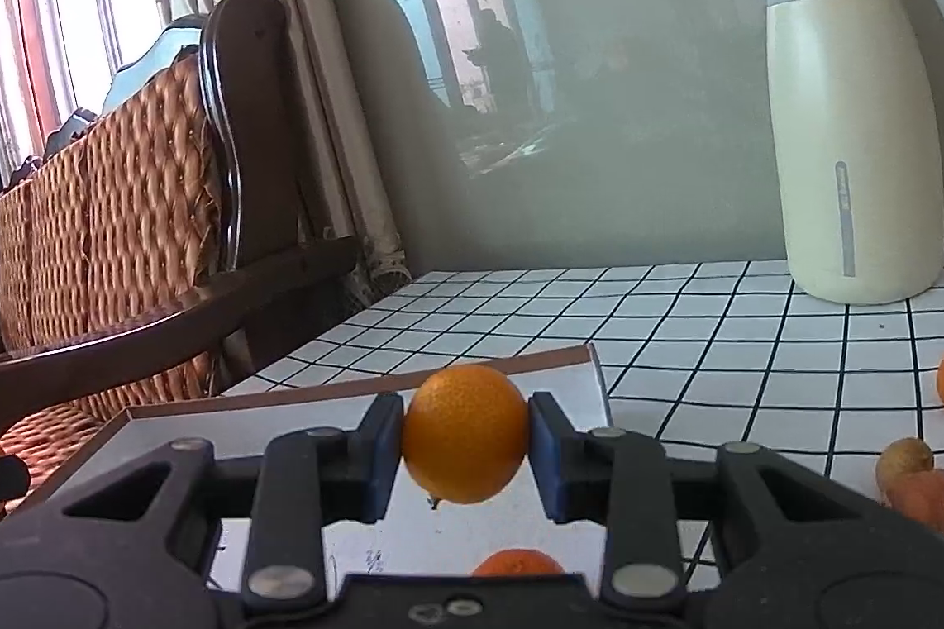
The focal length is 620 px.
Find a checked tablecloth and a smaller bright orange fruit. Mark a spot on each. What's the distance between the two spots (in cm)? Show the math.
Checked tablecloth: at (729, 328), depth ≈ 40.4 cm
Smaller bright orange fruit: at (466, 436), depth ≈ 12.4 cm
Difference across the image ≈ 18.4 cm
Depth difference = 40.4 − 12.4 = 28.0 cm
Total distance = √(difference across the image² + depth difference²) = √(18.4² + 28.0²) = 33.5 cm
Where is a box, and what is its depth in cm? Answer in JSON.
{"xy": [564, 369], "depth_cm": 33.3}
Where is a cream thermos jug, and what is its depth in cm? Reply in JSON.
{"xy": [857, 113], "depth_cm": 33.5}
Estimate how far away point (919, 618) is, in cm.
4.2
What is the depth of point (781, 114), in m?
0.385
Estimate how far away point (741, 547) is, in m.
0.068
